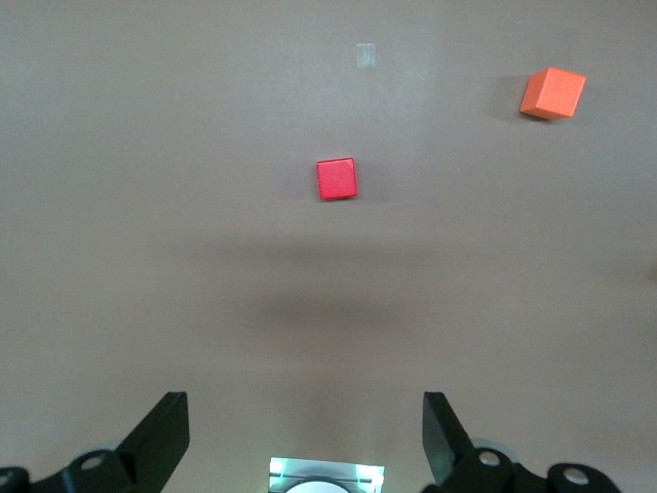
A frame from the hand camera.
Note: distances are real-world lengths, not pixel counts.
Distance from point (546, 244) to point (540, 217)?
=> Point (546, 244) lies at a distance from point (540, 217) of about 4.4 cm.
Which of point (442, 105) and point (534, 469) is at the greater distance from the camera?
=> Seen from the camera, of point (442, 105) and point (534, 469) the further one is point (534, 469).
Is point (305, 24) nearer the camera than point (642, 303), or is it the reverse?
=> Comparing point (305, 24) with point (642, 303), the nearer to the camera is point (305, 24).
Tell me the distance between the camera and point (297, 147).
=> The z-distance from the camera to point (297, 147) is 55.3 cm.
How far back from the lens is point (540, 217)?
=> Point (540, 217) lies at roughly 57.3 cm from the camera.
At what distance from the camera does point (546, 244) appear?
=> The camera sees point (546, 244) at a depth of 58.2 cm.
